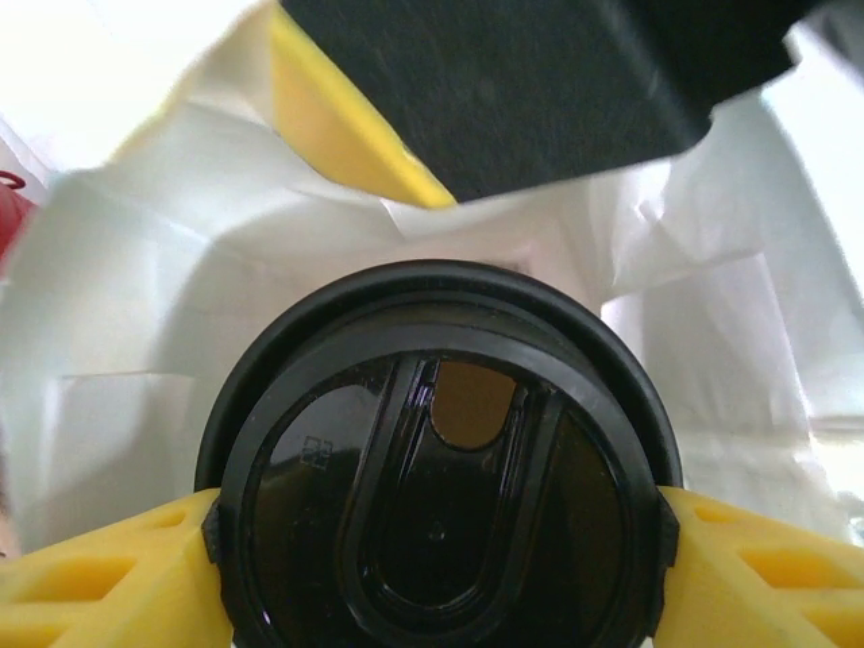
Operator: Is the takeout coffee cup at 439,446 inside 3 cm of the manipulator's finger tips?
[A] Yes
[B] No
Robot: [A] Yes
